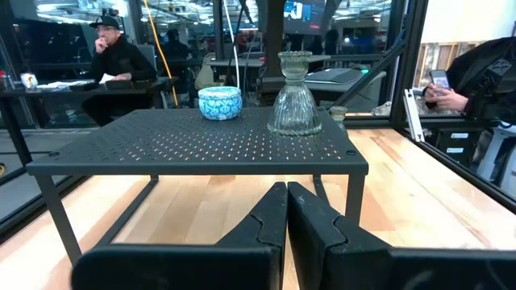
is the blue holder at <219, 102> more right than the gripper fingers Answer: No
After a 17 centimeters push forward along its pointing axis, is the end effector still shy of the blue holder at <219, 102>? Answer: Yes
